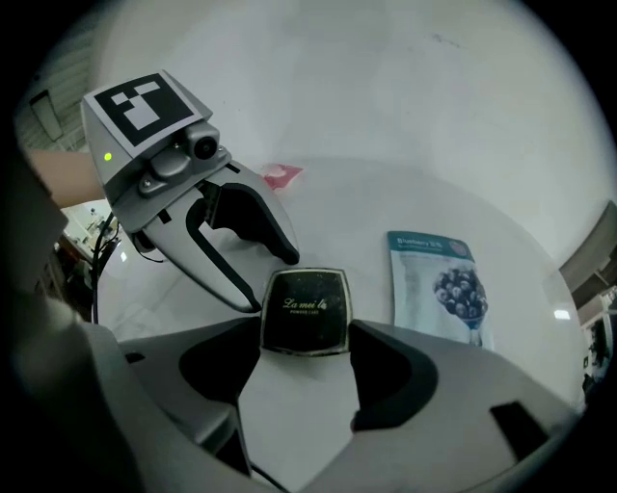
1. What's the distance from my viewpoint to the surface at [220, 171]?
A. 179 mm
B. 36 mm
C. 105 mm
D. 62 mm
C
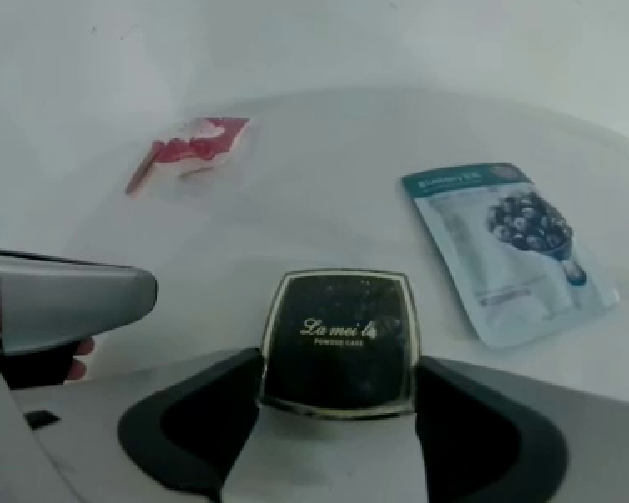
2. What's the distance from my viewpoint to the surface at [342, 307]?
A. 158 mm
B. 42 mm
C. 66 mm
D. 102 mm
D
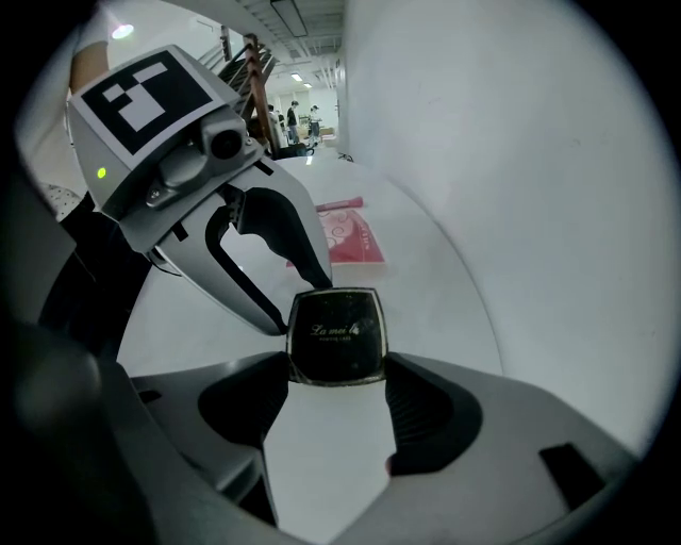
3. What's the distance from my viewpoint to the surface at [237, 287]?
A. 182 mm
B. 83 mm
B
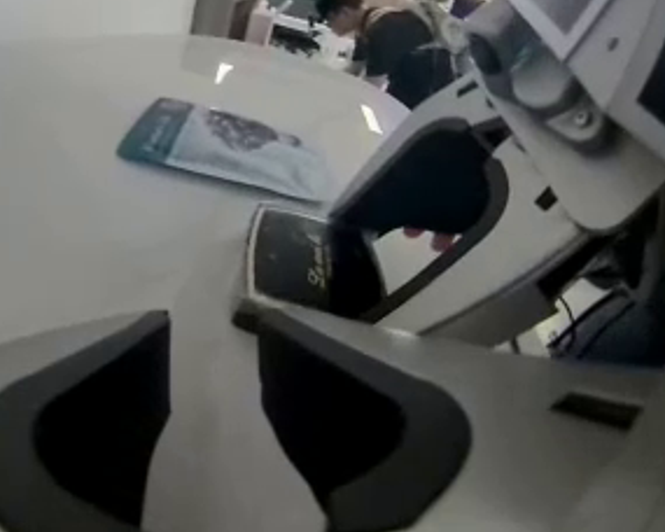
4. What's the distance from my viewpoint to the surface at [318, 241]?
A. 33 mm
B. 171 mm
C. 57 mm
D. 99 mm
B
